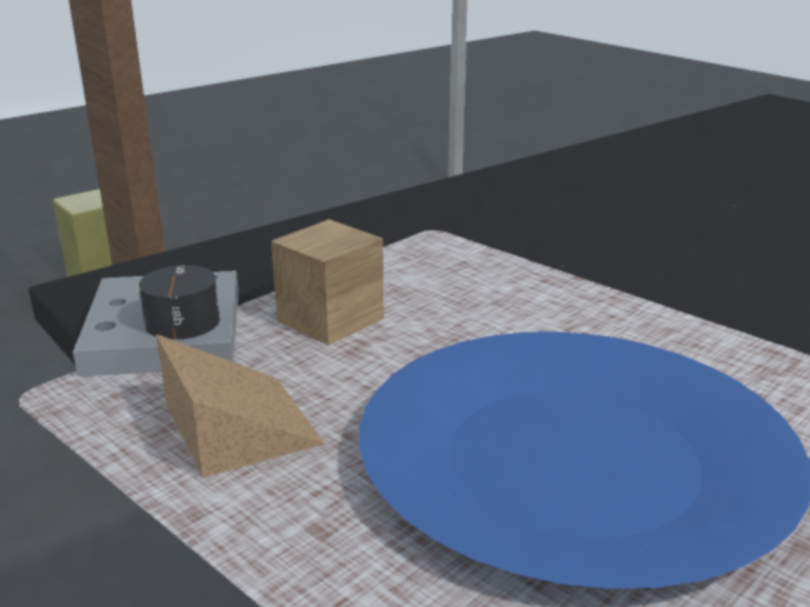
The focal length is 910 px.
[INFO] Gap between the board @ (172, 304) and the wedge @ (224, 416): 0.9 in
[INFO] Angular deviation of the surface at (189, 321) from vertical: 0 deg
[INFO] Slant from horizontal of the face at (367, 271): 90 deg
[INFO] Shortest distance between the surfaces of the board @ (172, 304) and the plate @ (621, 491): 4.1 in
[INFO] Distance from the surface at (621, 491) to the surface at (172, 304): 10.7 in
